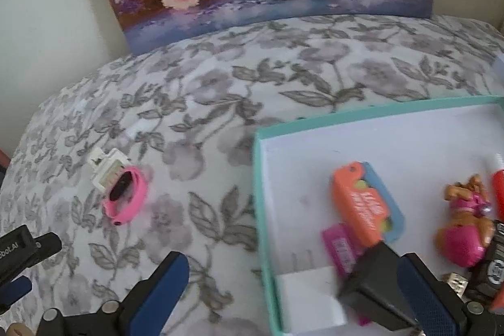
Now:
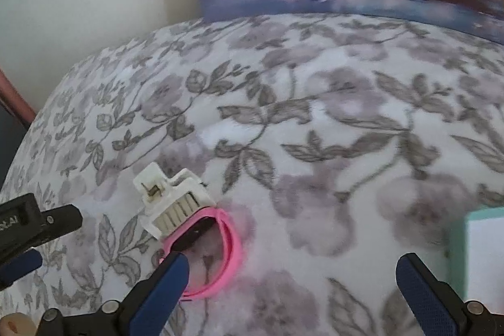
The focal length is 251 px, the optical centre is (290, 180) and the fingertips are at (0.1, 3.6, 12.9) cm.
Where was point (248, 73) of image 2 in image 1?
[156, 88]
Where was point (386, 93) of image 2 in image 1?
[235, 78]
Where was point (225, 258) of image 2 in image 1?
[136, 193]
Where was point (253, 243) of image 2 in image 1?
[151, 183]
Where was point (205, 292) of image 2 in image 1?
[127, 216]
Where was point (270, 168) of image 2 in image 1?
[162, 141]
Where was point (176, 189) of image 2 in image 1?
[110, 159]
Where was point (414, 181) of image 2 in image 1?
[243, 126]
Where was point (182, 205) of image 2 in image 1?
[115, 170]
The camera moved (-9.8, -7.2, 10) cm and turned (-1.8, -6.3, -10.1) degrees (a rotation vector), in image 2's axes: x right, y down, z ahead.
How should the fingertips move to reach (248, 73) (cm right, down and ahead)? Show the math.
Match in image 1: (156, 88)
Lens distortion: too large to triangulate
Depth by eye ~ 24.3 cm
Right of the camera ~ -4.3 cm
Down from the camera ~ -11.1 cm
From the fingertips = (right, down, depth) - fingertips = (-4.3, -11.1, 24.3) - (0.1, 3.6, 12.9) = (-4.4, -14.7, 11.4) cm
Between the fingers? no
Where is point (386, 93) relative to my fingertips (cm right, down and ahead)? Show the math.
Match in image 1: (235, 78)
Lens distortion: too large to triangulate
Depth by eye ~ 20.2 cm
Right of the camera ~ 8.6 cm
Down from the camera ~ -7.7 cm
From the fingertips = (right, down, depth) - fingertips = (8.6, -7.7, 20.2) - (0.1, 3.6, 12.9) = (8.5, -11.3, 7.3) cm
Between the fingers? no
